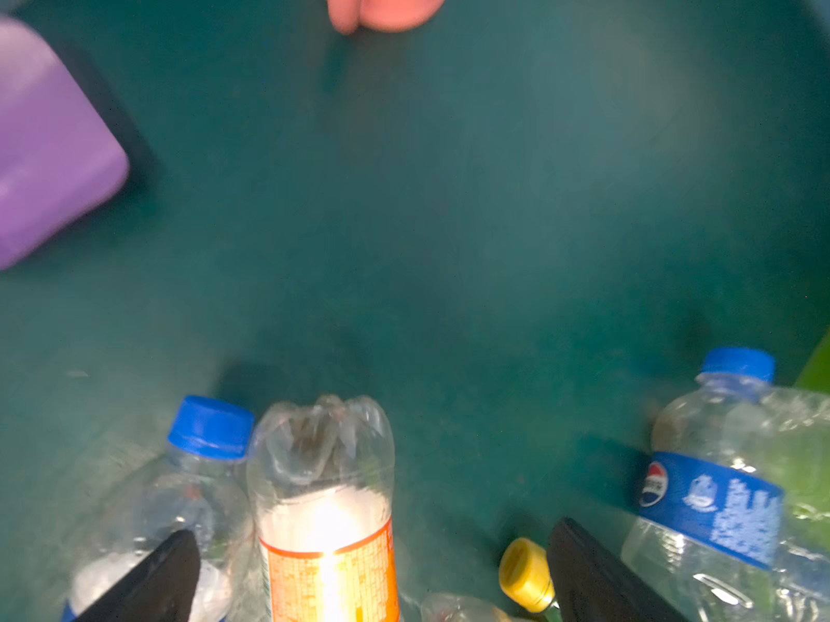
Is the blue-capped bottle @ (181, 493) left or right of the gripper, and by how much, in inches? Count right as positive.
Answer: -2.7
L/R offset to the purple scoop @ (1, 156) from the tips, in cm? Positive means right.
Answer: -14.6
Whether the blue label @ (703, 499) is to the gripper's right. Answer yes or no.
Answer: Yes.
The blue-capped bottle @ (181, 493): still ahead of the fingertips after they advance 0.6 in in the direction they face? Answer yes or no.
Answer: Yes.
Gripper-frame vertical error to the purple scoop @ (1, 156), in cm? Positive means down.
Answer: -8.5
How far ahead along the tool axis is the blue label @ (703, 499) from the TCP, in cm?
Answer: 7.0
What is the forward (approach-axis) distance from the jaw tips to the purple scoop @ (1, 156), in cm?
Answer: 9.7
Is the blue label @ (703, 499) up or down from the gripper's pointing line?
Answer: down
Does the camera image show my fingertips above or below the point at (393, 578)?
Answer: Above.
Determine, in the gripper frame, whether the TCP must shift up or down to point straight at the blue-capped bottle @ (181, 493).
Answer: down
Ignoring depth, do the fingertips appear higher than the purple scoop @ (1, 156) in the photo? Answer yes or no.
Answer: No.
